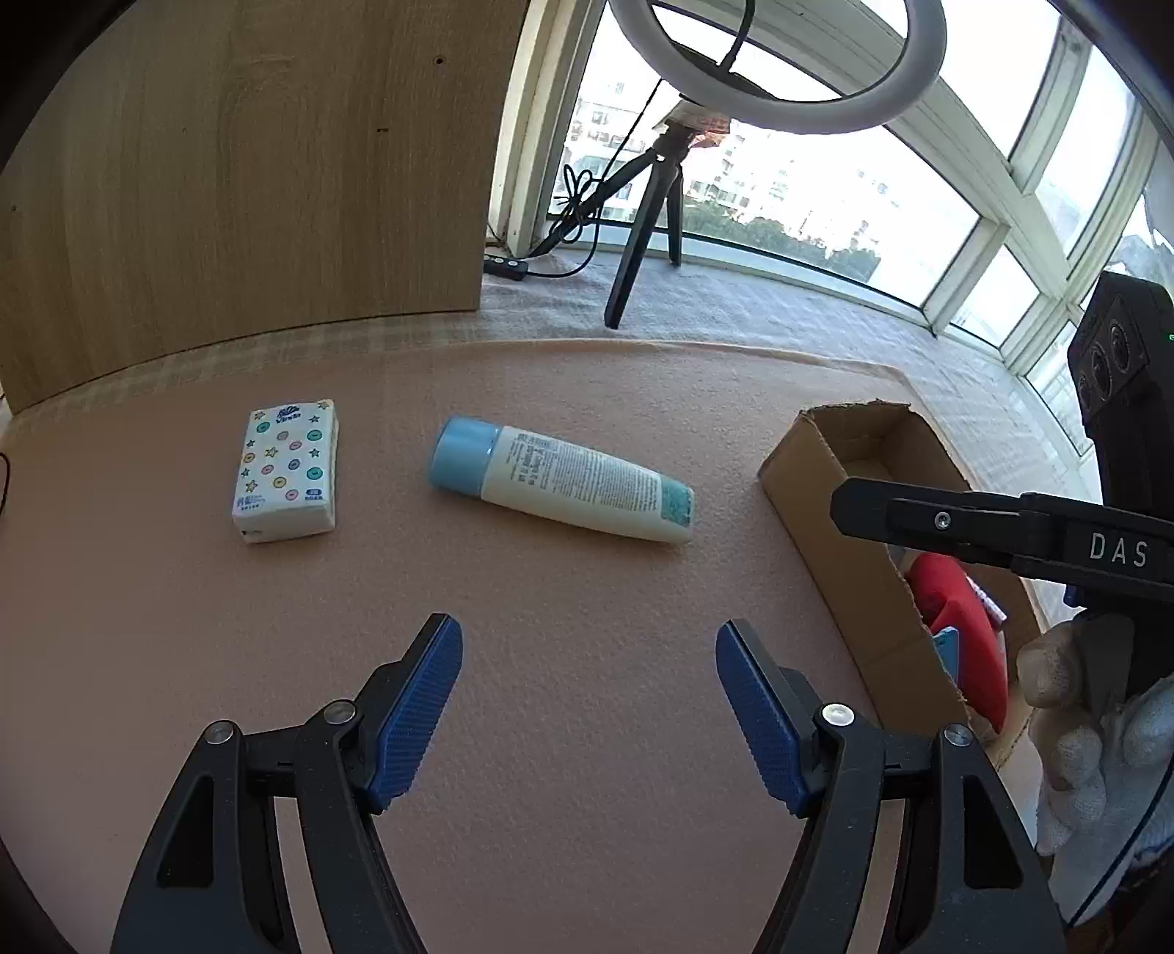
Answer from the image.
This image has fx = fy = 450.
With the gripper fingers opening to 3 inches, is the bottle at (x=515, y=468) too wide to fit between them?
A: Yes B: No
Answer: B: No
If the white tissue pack at (x=283, y=498) stays put, which way does the cardboard box at (x=882, y=442) go to reach it, right or left?
A: right B: left
Answer: B: left
With the cardboard box at (x=882, y=442) as the reference, is the bottle at (x=515, y=468) to its left or right in the image?
A: left B: right
Answer: A: left
The white tissue pack at (x=283, y=498) is fixed in place. Closer to the camera or farther from it: which way does the cardboard box at (x=882, y=442) have to go to reach it?
A: farther B: closer
Answer: B: closer
Is the cardboard box at (x=882, y=442) closer to the camera or farther from it than the bottle at (x=515, y=468)?
A: farther B: closer
Answer: A: farther
